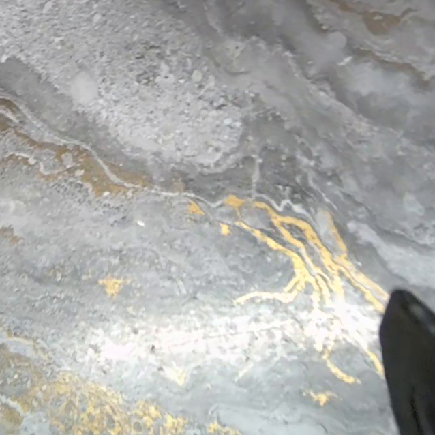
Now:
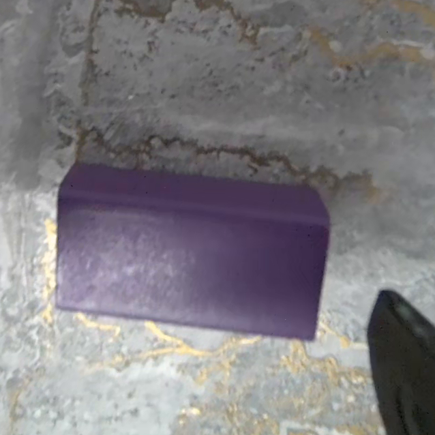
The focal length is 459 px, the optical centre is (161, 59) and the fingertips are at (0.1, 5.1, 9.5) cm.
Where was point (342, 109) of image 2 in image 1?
out of view
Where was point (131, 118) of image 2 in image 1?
out of view
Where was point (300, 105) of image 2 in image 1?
out of view
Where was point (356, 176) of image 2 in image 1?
[6, 229]
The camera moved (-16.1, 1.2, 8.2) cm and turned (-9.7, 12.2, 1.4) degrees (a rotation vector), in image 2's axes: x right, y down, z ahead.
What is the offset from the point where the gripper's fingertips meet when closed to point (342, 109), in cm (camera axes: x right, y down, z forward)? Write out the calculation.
Match in image 1: out of view, so can't triangulate
Depth ≈ 11.2 cm
Right of the camera = (x - centre x) · depth / focal length = (342 - 161) · 11.2 / 459 = 4.4 cm
Down from the camera = (y - centre y) · depth / focal length = (109 - 59) · 11.2 / 459 = 1.2 cm
From the fingertips = (right, down, depth) - fingertips = (4.4, 1.2, 11.2) - (0.1, 5.1, 9.5) = (4.3, -3.9, 1.7) cm
If I closed now, would that point be between the fingertips? no
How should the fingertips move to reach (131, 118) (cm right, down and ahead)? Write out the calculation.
Match in image 1: out of view, so can't triangulate
Depth ≈ 11.6 cm
Right of the camera = (x - centre x) · depth / focal length = (131 - 161) · 11.6 / 459 = -0.8 cm
Down from the camera = (y - centre y) · depth / focal length = (118 - 59) · 11.6 / 459 = 1.5 cm
From the fingertips = (right, down, depth) - fingertips = (-0.8, 1.5, 11.6) - (0.1, 5.1, 9.5) = (-0.9, -3.6, 2.1) cm
If I closed now, would that point be between the fingertips? no
